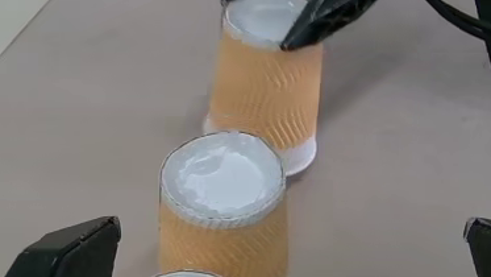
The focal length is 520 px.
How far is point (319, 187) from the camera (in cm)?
33.5
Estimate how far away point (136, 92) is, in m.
0.386
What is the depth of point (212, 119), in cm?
32.4
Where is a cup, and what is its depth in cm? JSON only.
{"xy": [265, 94], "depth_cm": 28.4}
